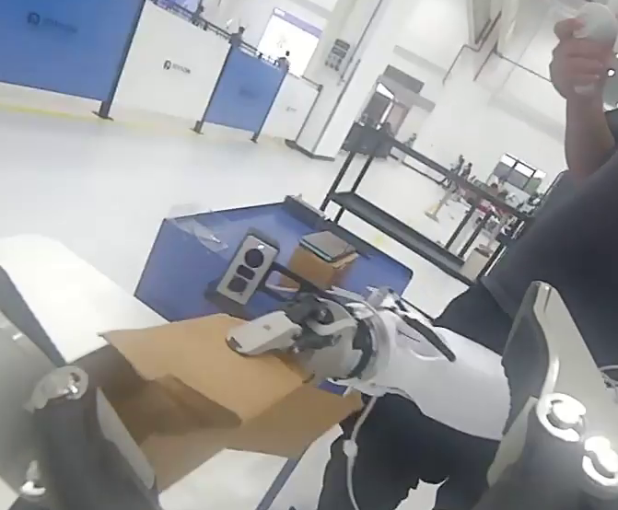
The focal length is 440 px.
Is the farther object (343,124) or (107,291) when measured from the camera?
(343,124)

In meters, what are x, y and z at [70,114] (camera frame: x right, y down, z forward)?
(-1.979, -1.164, 3.652)

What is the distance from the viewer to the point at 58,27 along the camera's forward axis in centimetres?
317.2

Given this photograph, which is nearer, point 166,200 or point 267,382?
point 267,382

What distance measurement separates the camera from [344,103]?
6.355 m

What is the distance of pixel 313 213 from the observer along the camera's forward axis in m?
1.184

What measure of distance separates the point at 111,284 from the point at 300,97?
238.41 inches

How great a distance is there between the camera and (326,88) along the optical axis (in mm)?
6381

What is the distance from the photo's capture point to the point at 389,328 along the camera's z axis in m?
0.409

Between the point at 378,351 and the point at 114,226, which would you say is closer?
the point at 378,351

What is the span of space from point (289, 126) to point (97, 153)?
3.692 m

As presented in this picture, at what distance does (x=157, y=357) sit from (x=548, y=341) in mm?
188

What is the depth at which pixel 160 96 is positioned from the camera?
4.363m

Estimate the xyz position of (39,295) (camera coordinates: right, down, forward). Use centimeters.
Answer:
(-40.9, 6.2, 66.0)

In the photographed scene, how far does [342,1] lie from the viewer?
19.593 ft

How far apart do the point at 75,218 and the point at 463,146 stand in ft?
20.794

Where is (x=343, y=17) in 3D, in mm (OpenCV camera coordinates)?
(472, -3195, 5966)

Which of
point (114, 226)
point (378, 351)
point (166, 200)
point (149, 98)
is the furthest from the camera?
point (149, 98)

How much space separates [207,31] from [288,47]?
247.3cm

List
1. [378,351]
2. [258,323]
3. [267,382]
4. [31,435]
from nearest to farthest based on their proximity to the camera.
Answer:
[31,435], [267,382], [258,323], [378,351]

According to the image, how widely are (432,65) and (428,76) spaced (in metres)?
0.176

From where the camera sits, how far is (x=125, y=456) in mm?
77

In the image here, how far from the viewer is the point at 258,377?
0.869 ft
